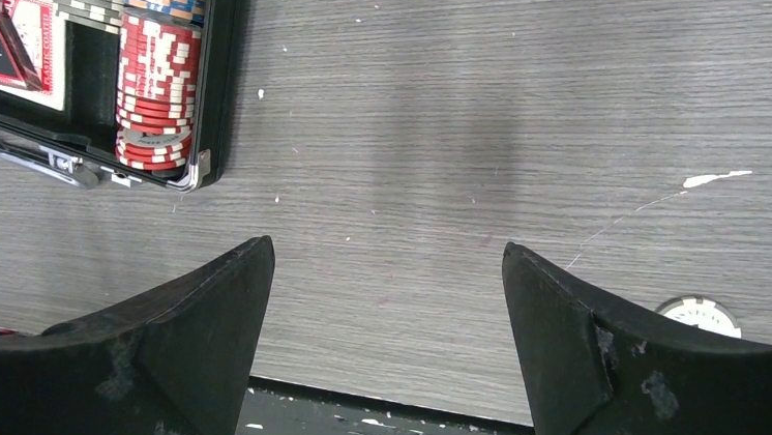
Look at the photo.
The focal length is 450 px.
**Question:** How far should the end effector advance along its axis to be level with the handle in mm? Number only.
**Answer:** 107

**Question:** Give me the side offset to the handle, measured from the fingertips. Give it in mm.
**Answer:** left 204

